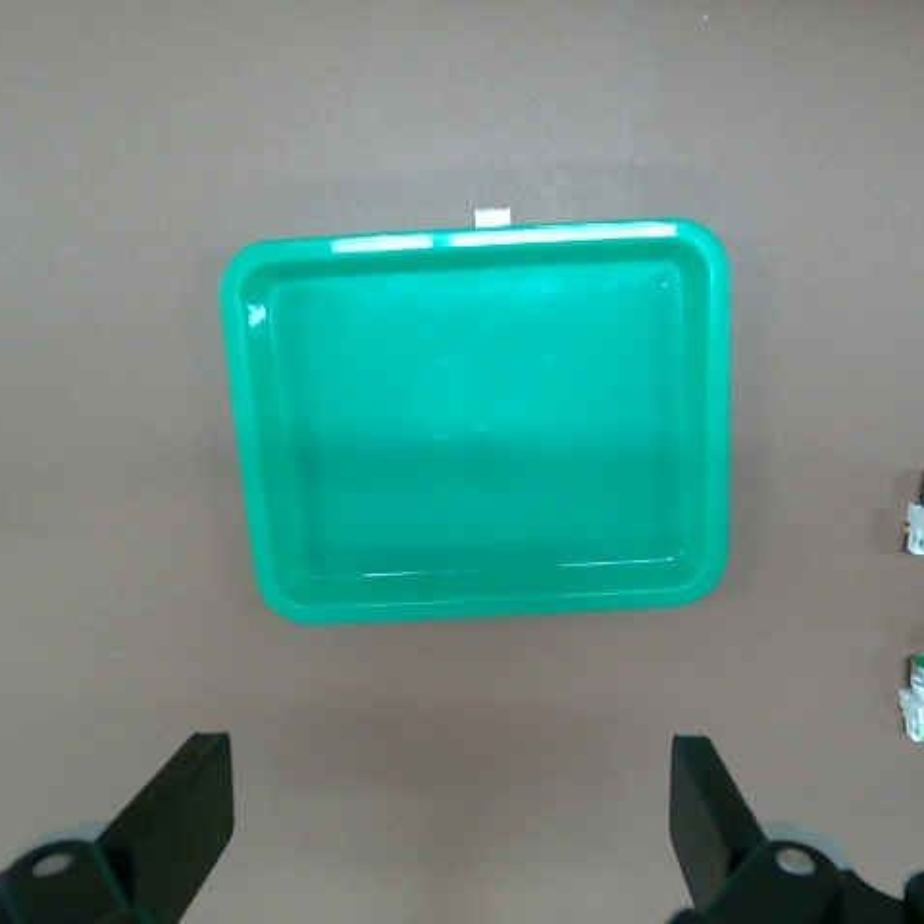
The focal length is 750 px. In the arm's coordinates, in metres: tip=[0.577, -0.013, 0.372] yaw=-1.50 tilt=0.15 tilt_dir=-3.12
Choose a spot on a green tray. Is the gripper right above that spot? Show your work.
Green tray: pixel (484, 414)
Spot straight below the gripper: (489, 435)
Gap right in the image ≈ -0.003 m
Gap up in the image ≈ 0.015 m
Image right, in the arm's axes = (cos(yaw), sin(yaw)) = (cos(-1.50), sin(-1.50)) = (0.071, -0.997)
Image up, in the arm's axes = (-sin(yaw), cos(yaw)) = (0.997, 0.071)
Move = gap right · image right + gap up · image up = -0.003 · (0.071, -0.997) + 0.015 · (0.997, 0.071) = (0.015, 0.004) m
Target = tip + move = (0.577, -0.013) + (0.015, 0.004) = (0.592, -0.009) m
Length of the move = √(0.015² + 0.004²) = 0.016 m
Lined up (within 0.02 m)? 0.016 < 0.02, so yes
